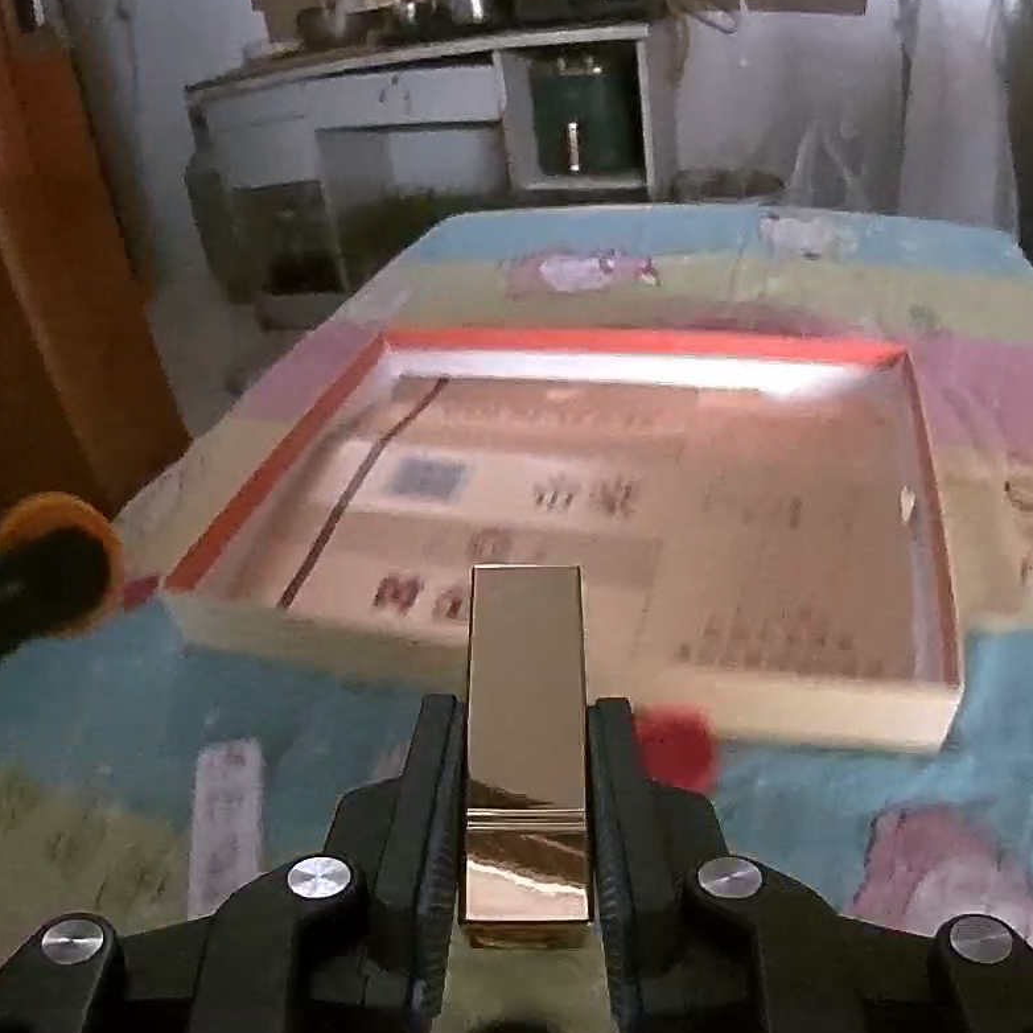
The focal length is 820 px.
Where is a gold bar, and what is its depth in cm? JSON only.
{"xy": [529, 847], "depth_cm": 10.1}
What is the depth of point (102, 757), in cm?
27.8
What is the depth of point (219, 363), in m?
2.122
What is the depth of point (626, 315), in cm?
52.6
